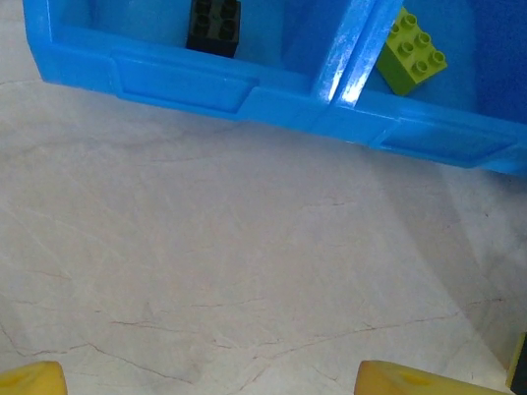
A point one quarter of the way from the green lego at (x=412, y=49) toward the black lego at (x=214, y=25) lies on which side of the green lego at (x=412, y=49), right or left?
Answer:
Left.
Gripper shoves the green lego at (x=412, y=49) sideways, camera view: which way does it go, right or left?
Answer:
Right.
